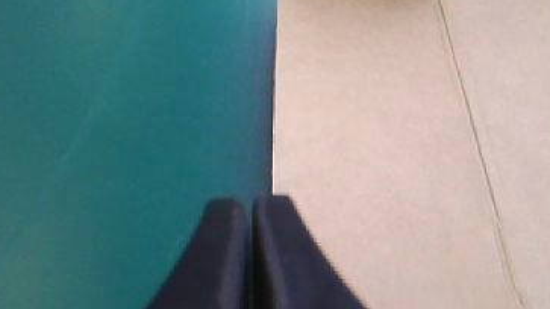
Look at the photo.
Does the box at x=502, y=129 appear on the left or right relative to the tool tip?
For the box at x=502, y=129, it's right.

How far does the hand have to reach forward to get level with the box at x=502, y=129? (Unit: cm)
Still 22.1 cm.

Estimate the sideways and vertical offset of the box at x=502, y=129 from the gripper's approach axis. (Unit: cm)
It's 12.5 cm to the right and 8.9 cm down.

